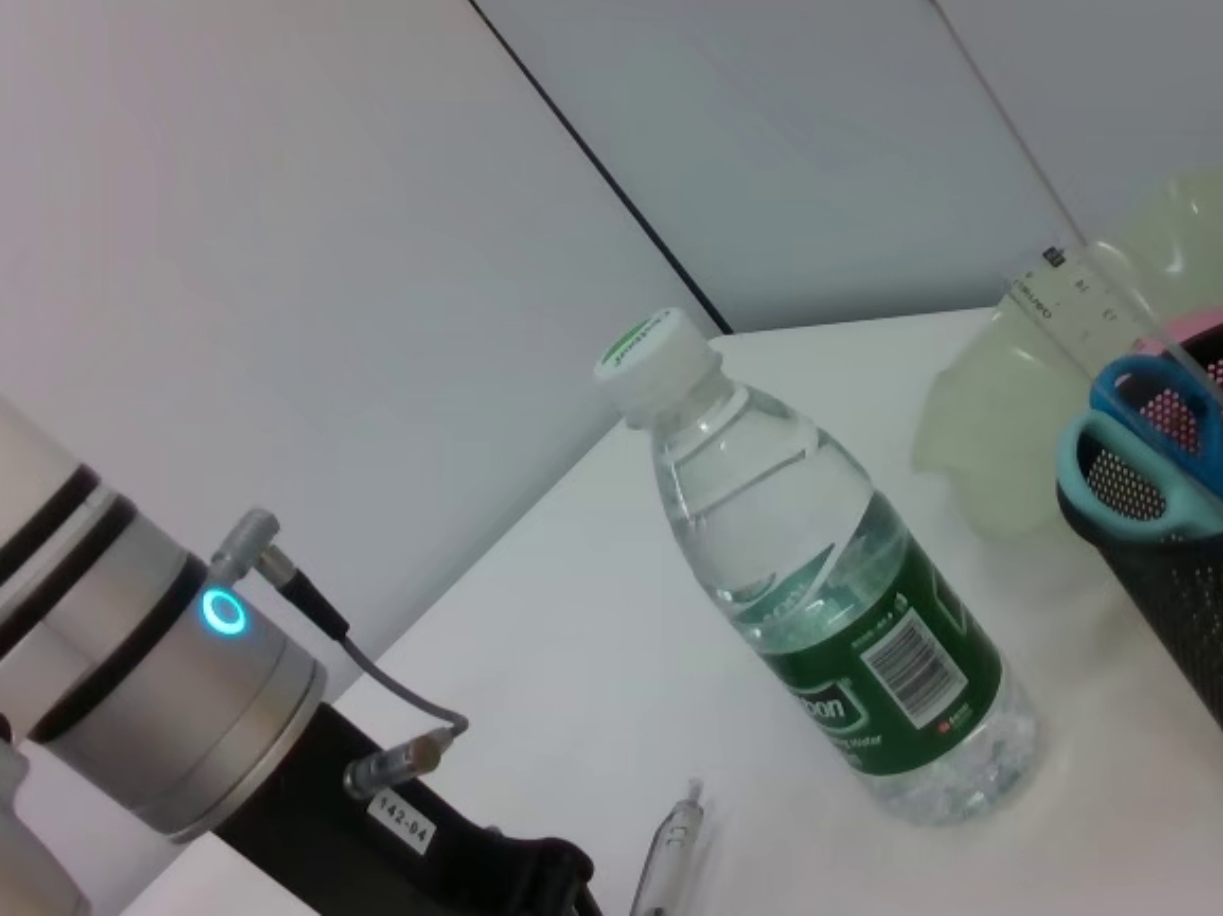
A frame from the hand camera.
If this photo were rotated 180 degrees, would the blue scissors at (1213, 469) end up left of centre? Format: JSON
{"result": "yes"}

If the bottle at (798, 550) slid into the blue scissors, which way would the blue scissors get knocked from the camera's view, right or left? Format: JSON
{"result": "right"}

